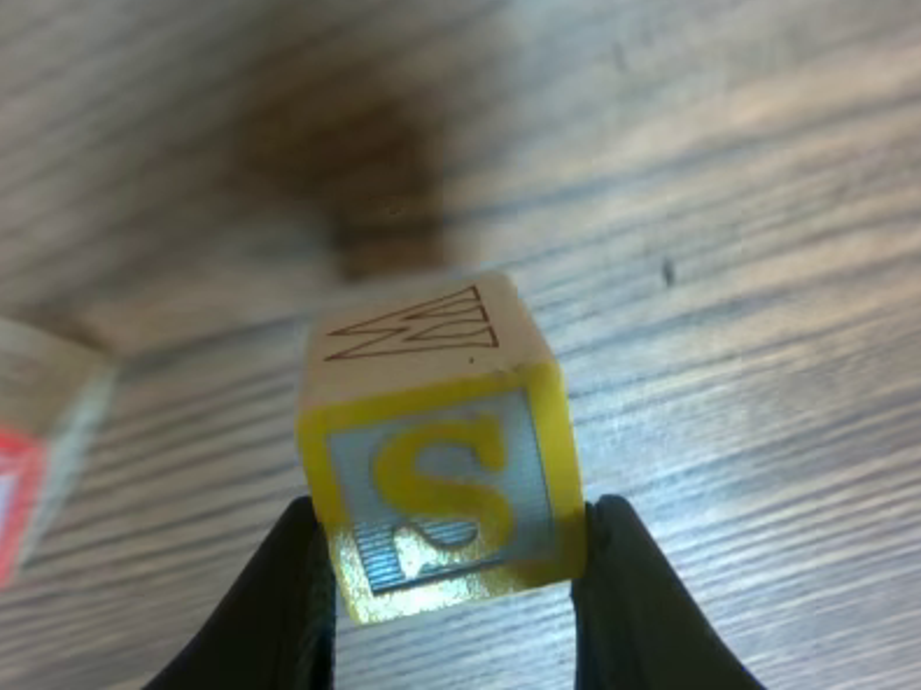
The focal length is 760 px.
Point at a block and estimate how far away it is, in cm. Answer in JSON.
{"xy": [434, 425], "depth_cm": 8.1}
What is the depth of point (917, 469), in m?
0.16
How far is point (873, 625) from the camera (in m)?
0.17
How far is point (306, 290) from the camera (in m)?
0.14
